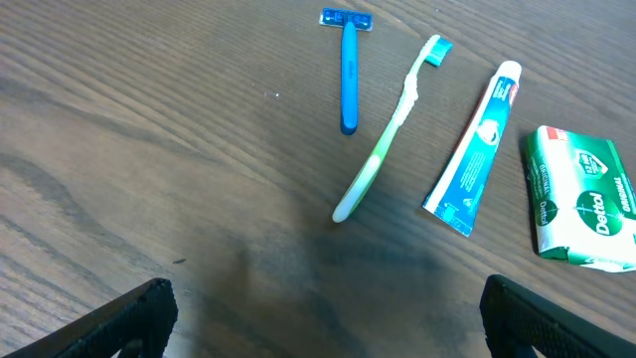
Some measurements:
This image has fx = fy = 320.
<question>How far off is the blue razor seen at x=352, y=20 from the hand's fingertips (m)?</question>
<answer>Around 0.229 meters</answer>
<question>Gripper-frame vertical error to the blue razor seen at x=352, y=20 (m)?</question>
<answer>Up by 0.074 meters</answer>
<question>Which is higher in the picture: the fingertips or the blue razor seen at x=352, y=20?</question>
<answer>The blue razor seen at x=352, y=20</answer>
